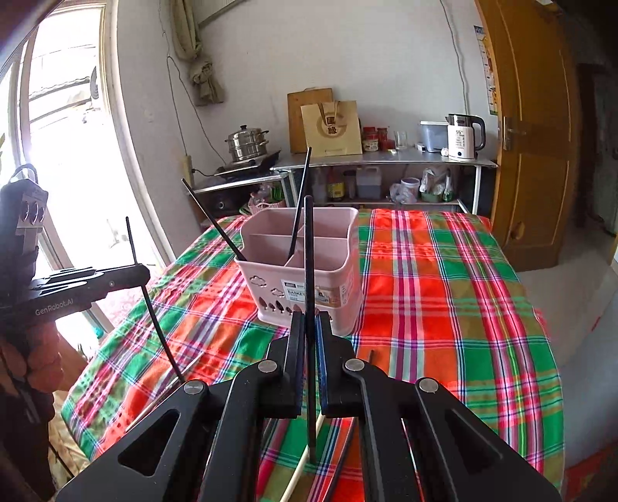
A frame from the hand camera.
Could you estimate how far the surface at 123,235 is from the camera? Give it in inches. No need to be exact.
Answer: ~113 inches.
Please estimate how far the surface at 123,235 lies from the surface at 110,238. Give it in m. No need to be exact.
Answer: ~0.33 metres.
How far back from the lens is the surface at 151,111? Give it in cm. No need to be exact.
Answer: ~99 centimetres.
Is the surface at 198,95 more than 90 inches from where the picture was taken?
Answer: No.
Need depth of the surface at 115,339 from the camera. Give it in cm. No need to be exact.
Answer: ~34 centimetres.
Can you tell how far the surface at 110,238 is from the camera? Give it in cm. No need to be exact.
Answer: ~288 centimetres.
